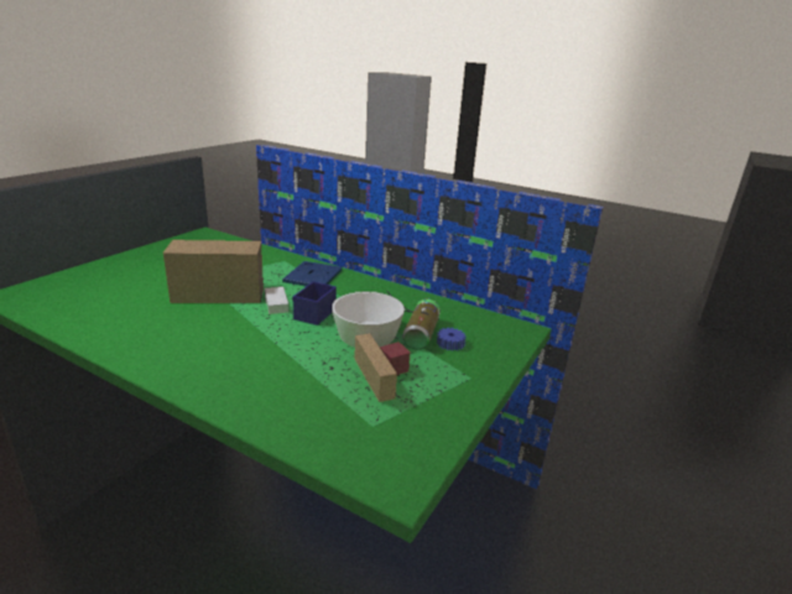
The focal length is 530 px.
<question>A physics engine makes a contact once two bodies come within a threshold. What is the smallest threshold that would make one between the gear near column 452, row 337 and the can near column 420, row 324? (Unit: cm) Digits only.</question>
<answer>0.9</answer>
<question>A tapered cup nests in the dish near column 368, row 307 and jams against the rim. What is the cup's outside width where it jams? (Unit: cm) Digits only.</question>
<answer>13.7</answer>
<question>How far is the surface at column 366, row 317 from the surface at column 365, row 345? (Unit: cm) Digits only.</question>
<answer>19.2</answer>
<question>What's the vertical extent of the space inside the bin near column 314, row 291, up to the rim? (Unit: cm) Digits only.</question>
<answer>5.3</answer>
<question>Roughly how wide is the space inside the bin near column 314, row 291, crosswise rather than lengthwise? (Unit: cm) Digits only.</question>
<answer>5.2</answer>
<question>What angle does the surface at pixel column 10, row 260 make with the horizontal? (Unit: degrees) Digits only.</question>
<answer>90</answer>
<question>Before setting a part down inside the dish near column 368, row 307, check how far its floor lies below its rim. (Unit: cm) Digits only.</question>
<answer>6.1</answer>
